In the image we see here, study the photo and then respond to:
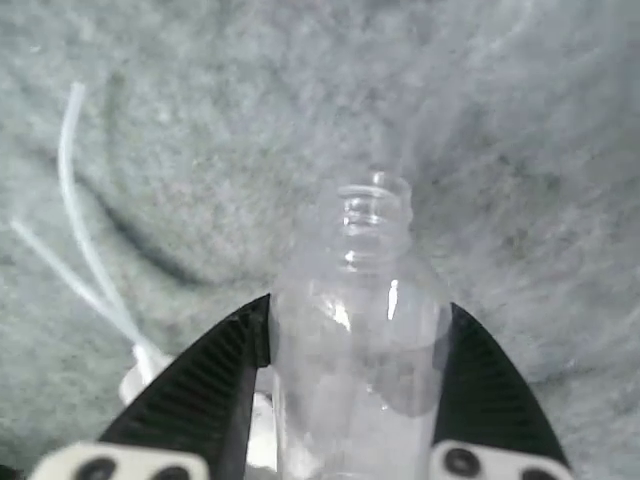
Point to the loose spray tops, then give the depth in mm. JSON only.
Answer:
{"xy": [138, 372], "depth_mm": 173}

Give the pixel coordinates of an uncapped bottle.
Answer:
[372, 251]

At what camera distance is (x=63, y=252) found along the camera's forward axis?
0.513 feet

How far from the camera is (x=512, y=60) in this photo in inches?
4.77

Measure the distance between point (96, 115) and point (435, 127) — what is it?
0.329 ft

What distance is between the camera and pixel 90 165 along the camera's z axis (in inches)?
5.60

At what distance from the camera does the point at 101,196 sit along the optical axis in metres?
0.15

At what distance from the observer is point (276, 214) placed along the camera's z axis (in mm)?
147

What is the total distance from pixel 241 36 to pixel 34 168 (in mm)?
79

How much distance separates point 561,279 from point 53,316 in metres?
0.18

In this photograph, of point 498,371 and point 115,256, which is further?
point 115,256

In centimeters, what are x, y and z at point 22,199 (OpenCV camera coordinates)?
(-10.1, -1.4, 14.8)

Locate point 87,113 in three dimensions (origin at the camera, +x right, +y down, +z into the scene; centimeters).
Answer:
(-7.2, -3.8, 13.5)

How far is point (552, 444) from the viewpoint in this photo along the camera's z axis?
8.0 centimetres

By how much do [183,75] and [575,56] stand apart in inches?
4.21

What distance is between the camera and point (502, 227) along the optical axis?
5.68 inches

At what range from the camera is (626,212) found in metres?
0.14

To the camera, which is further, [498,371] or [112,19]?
[112,19]
